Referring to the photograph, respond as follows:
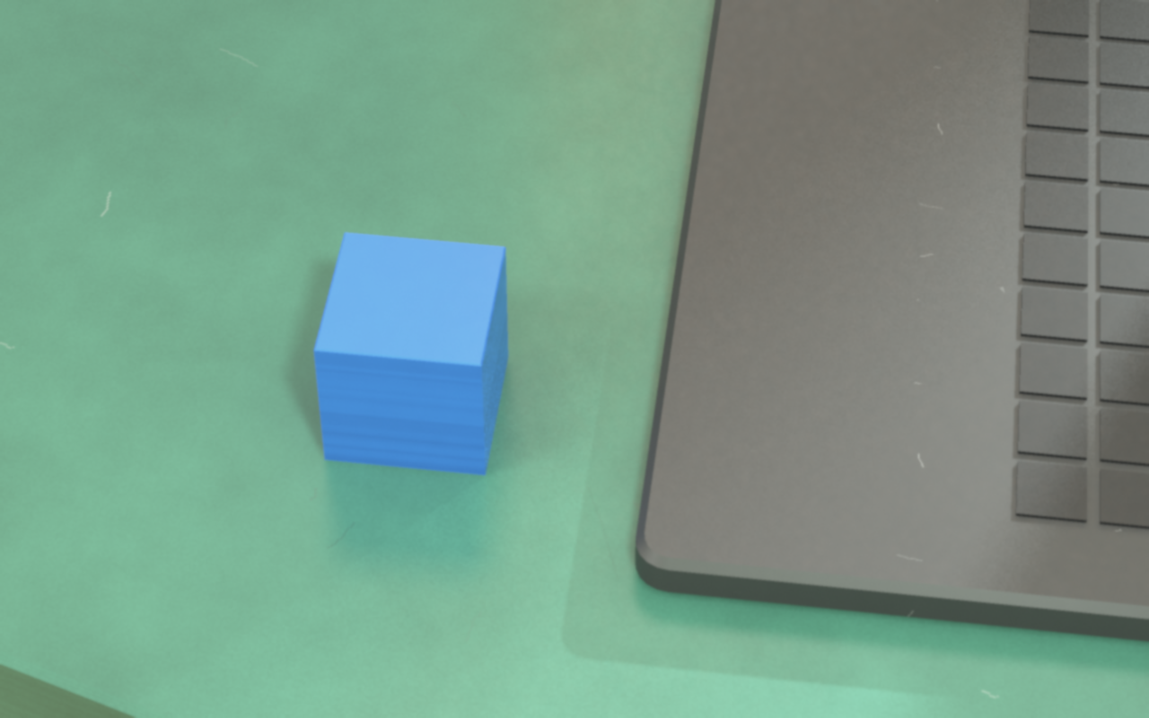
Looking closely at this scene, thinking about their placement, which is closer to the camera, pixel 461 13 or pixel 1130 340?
pixel 1130 340

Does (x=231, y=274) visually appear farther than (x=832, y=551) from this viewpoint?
Yes

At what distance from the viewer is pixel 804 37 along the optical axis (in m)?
0.74

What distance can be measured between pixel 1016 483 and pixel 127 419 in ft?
0.70

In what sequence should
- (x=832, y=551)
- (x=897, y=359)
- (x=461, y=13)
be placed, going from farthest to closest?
(x=461, y=13)
(x=897, y=359)
(x=832, y=551)

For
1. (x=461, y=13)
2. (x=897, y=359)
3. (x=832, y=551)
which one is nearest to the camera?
(x=832, y=551)

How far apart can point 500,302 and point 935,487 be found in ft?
0.36

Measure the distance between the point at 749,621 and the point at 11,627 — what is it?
16.7 centimetres

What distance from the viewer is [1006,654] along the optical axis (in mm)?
619

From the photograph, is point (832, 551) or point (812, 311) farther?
point (812, 311)

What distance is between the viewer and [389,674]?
615 mm

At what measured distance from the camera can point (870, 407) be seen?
2.144 feet

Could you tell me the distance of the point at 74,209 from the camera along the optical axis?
2.351ft

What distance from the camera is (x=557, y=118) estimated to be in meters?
0.74

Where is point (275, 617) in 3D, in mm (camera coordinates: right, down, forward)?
(-68, 59, 626)

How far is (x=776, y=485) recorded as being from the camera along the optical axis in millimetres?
637

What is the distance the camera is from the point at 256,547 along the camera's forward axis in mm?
640

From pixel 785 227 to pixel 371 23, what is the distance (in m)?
0.14

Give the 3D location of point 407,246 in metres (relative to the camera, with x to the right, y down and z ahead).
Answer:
(-0.039, -0.027, 0.652)

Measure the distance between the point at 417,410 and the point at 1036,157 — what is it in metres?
0.18

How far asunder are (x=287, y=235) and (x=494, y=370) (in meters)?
0.09

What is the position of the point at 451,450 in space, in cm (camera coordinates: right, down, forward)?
(-2.9, 2.2, 64.9)

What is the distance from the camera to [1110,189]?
0.70 metres
